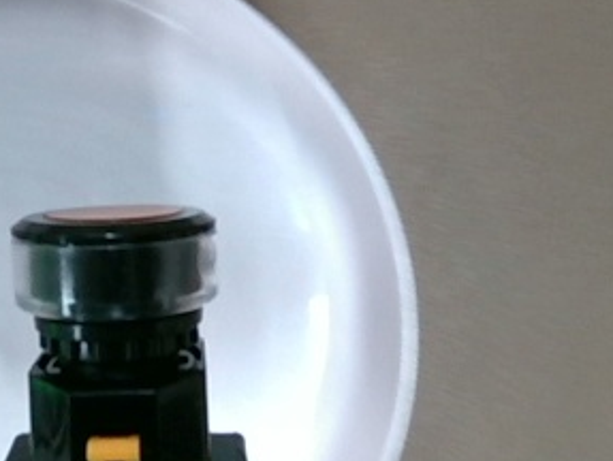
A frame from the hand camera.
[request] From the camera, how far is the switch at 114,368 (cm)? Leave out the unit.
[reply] 12.9
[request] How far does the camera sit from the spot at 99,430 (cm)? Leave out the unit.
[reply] 12.8
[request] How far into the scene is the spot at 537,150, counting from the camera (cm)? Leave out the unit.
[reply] 19.9
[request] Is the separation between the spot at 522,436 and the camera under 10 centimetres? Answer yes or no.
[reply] no
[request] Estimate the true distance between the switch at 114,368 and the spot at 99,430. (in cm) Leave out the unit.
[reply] 1.0
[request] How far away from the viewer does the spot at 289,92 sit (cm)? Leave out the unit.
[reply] 18.0
